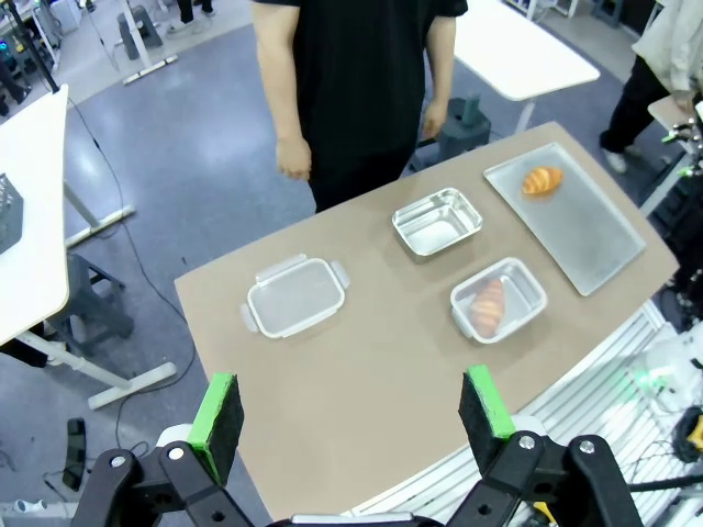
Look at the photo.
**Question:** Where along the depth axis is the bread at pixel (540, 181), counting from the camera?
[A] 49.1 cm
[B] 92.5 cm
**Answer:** B

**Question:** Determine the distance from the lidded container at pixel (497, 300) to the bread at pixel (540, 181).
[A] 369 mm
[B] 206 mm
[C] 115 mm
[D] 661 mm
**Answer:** A

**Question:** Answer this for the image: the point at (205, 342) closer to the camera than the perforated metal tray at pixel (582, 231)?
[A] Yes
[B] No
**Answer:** A

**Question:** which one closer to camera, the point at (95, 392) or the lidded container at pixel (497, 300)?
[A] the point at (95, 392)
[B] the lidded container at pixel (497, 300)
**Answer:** B

